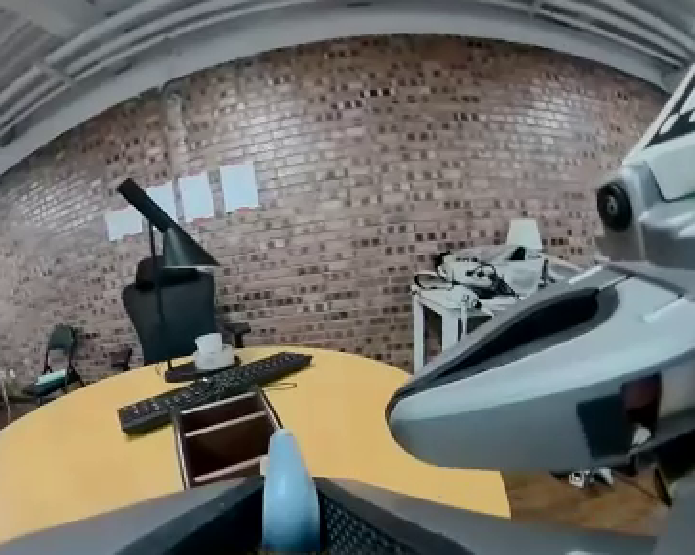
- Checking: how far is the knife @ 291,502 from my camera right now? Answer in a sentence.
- The image puts the knife @ 291,502 at a depth of 0.08 m.
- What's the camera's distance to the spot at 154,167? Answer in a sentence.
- The distance between the lens and the spot at 154,167 is 1.70 m.
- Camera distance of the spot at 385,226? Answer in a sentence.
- Looking through the camera, the spot at 385,226 is about 1.84 m away.
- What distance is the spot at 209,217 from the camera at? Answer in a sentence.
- The distance from the camera to the spot at 209,217 is 1.75 m.
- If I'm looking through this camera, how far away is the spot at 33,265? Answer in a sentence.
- The spot at 33,265 appears at a camera distance of 1.66 m.
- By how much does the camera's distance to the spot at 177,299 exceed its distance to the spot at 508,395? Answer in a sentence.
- Seen from the camera, the spot at 177,299 lies further off than the spot at 508,395 by about 1.33 m.
